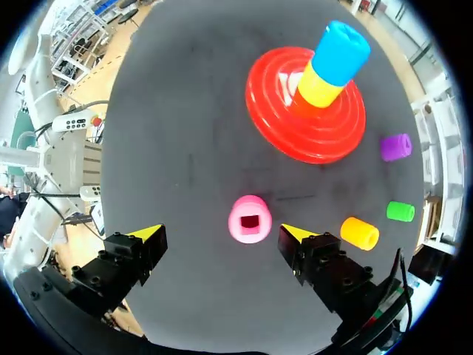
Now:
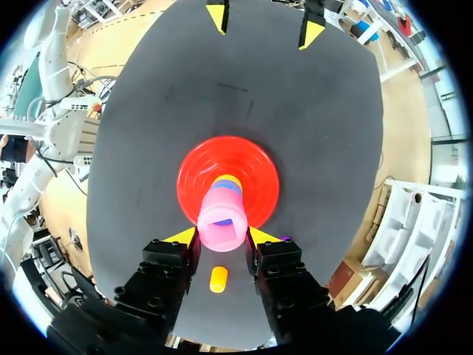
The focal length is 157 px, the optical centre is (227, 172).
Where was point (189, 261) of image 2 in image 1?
on the gripper
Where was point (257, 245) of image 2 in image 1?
on the gripper
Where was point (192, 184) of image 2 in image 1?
[274, 94]
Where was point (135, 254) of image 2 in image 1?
[203, 280]
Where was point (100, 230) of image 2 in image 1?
hidden
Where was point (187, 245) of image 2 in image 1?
on the gripper
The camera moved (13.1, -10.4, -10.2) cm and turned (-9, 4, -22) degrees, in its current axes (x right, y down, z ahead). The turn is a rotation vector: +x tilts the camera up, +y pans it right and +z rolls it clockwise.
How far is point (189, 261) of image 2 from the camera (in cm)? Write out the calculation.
Match in image 1: it moves with the camera, so can't triangulate
Estimated depth ≈ 8.3 cm
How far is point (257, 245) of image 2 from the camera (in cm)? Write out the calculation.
Match in image 1: it moves with the camera, so can't triangulate
Estimated depth ≈ 8.7 cm
